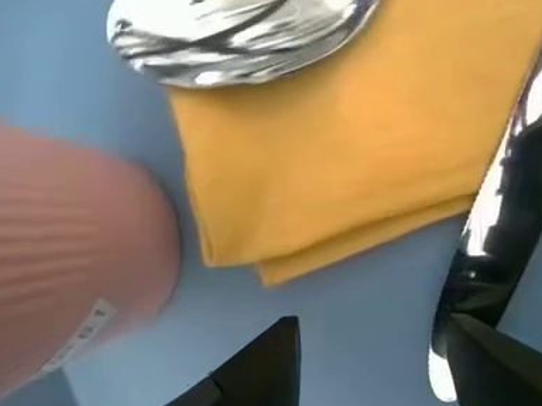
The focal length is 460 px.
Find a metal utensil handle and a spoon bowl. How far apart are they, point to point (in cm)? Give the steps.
Metal utensil handle: at (537, 176), depth ≈ 9.3 cm
Spoon bowl: at (242, 27), depth ≈ 9.8 cm
Gap in the image plane ≈ 6.9 cm
Depth gap = 9.8 - 9.3 = 0.5 cm
Straight-line distance = √(gap in the image plane² + depth gap²) = √(6.9² + 0.5²) = 6.9 cm
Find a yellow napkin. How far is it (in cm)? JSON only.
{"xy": [339, 148], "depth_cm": 10.2}
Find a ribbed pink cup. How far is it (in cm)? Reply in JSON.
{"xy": [2, 260], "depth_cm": 7.9}
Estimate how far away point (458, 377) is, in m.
0.099
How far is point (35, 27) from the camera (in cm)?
14.4
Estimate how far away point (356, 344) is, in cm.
11.9
